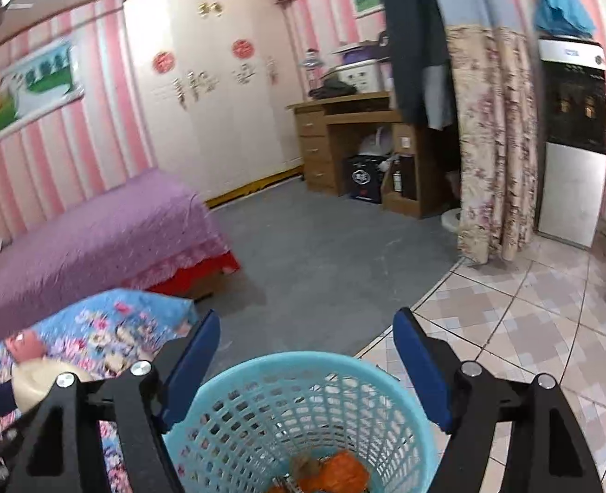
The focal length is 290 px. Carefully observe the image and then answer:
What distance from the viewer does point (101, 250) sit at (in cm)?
88.2

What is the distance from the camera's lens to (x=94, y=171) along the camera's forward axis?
2223mm

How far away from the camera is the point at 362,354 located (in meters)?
0.853

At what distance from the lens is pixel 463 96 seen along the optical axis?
0.766m

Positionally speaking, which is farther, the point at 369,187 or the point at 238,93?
the point at 238,93

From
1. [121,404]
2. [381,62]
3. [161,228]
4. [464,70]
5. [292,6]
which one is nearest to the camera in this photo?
[121,404]

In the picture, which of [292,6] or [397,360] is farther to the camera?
[292,6]

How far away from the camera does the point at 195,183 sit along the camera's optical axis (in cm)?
231.8

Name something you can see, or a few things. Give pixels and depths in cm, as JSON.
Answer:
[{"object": "basket", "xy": [230, 431], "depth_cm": 28.1}]

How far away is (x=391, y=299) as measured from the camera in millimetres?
1053

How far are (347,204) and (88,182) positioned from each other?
2484 mm

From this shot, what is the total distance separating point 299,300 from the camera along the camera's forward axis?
116.0cm

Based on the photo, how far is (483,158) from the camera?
81.2 cm

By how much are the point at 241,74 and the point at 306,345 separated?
7.760 ft

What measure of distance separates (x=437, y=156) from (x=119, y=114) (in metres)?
2.816

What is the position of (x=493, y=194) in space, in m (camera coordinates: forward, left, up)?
(0.867, -0.700, 0.182)

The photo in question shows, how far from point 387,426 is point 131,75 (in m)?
3.219

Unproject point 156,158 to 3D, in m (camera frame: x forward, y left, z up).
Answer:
(2.063, 1.217, 0.711)
